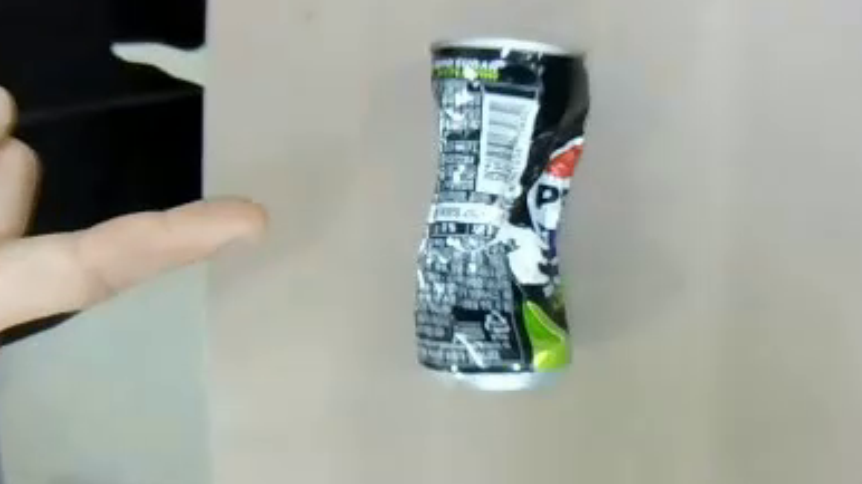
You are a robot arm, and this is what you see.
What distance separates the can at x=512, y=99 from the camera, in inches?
9.2 in.
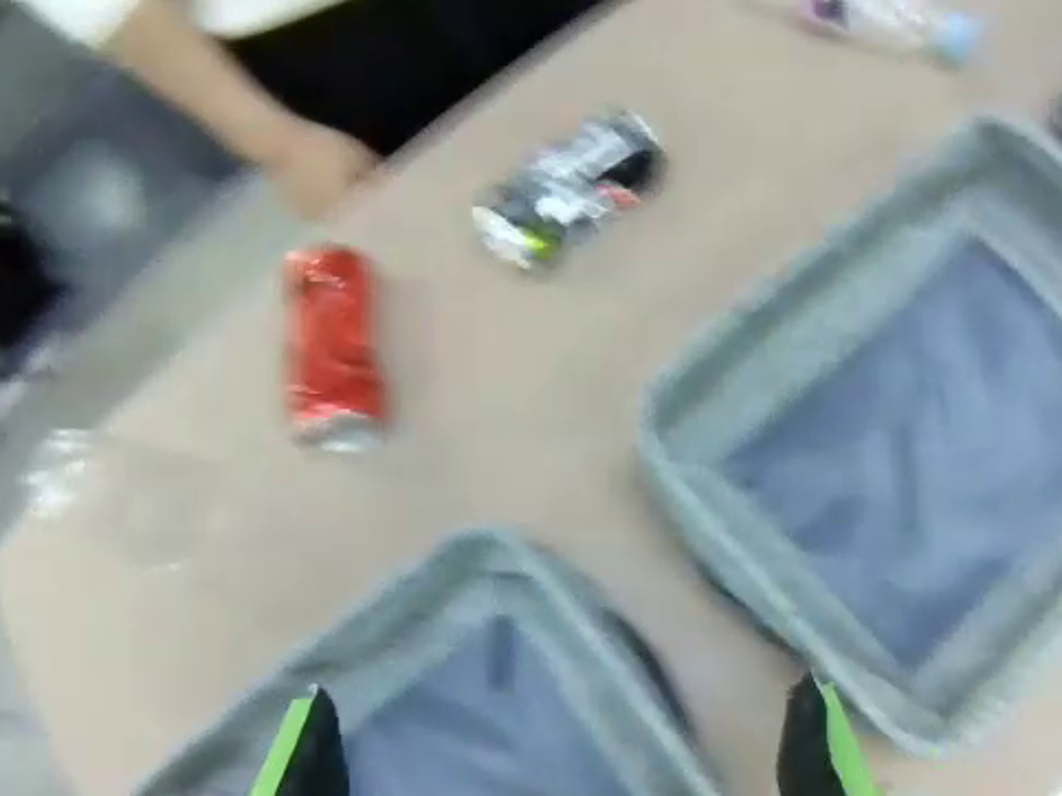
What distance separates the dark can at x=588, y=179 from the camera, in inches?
17.6 in.
